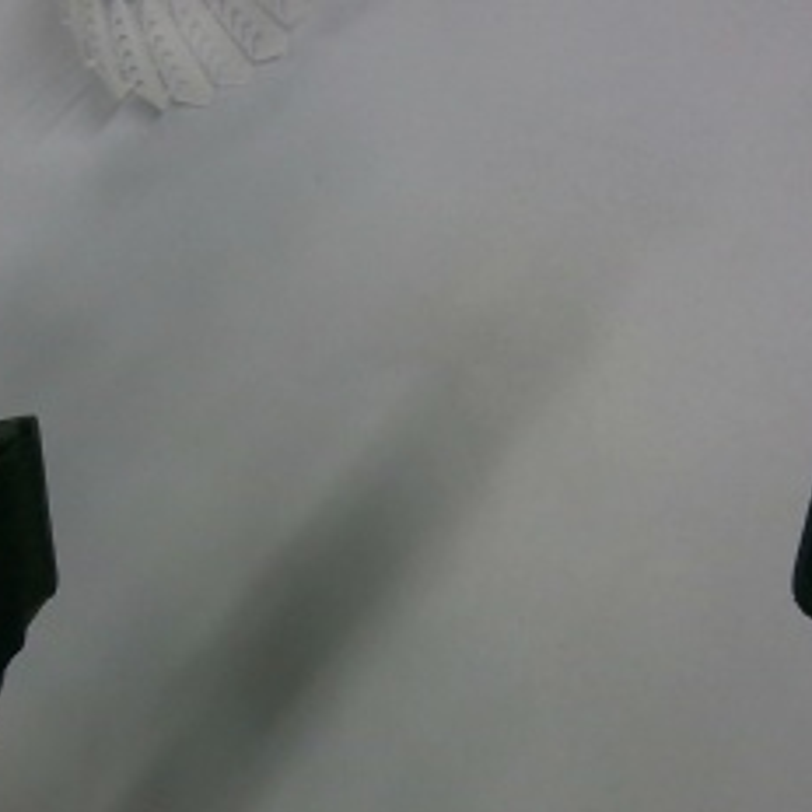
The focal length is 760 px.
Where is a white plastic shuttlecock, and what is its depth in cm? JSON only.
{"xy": [166, 47], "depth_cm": 19.5}
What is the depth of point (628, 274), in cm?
20.0
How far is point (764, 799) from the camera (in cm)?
18.5
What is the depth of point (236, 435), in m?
0.18
